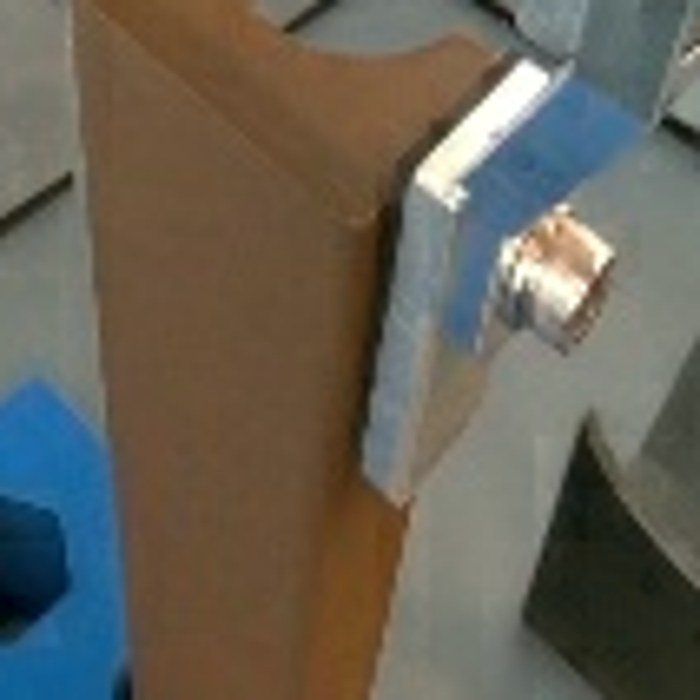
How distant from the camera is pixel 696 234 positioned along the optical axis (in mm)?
488

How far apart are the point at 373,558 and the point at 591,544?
0.566 ft

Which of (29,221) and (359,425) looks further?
(29,221)

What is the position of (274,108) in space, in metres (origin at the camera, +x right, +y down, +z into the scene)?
(-0.009, -0.021, 0.123)

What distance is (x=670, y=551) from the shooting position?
30.7 cm

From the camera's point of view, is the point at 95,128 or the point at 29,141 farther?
the point at 29,141

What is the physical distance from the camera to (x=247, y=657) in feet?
0.575

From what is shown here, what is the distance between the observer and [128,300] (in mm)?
152

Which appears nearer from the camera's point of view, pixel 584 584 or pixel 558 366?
pixel 584 584

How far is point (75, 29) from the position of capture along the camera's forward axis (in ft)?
0.439

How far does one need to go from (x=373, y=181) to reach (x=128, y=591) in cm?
10.5

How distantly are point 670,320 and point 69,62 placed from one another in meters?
0.270

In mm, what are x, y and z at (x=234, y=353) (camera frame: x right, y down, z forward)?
(-16, 0, 139)

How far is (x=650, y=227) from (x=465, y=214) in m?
0.393

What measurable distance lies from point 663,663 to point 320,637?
0.624 ft

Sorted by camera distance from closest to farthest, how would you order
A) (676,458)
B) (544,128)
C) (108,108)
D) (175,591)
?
(544,128), (108,108), (175,591), (676,458)

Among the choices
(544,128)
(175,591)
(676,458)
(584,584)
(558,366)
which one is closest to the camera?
(544,128)

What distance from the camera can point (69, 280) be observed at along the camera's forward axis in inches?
16.83

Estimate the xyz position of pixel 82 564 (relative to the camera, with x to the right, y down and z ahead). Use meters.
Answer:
(-0.077, 0.046, 0.290)

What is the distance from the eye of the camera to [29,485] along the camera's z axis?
11.97 inches

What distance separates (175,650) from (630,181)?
0.363 metres

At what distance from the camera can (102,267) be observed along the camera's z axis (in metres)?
0.153

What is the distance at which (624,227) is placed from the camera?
48.7 cm
